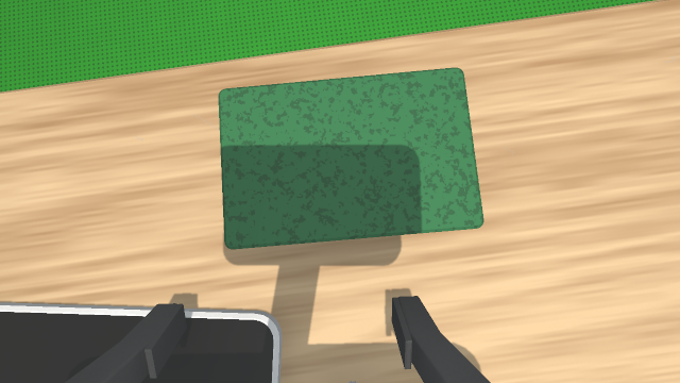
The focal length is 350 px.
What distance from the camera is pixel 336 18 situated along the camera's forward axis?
845 millimetres

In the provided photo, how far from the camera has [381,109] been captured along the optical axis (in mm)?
118

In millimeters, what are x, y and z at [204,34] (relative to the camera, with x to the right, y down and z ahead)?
(-329, -381, 848)

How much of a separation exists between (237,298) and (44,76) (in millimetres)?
1027

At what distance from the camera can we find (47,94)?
0.155m

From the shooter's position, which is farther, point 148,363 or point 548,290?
point 548,290

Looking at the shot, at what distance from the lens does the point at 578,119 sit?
5.82 inches

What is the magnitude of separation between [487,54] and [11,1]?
47.82 inches

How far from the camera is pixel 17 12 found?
2.848 feet

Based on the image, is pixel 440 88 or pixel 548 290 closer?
pixel 440 88

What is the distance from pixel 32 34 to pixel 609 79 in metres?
1.175

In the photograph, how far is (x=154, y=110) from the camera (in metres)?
0.153

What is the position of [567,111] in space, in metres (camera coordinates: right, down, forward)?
(0.097, -0.034, 0.148)

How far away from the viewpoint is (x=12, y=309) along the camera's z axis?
0.447ft

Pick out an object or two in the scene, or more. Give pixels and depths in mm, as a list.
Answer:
- sponge (347,159): 116 mm

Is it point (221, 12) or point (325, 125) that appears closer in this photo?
point (325, 125)

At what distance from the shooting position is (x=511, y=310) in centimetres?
13.9

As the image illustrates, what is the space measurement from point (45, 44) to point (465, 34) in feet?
3.570
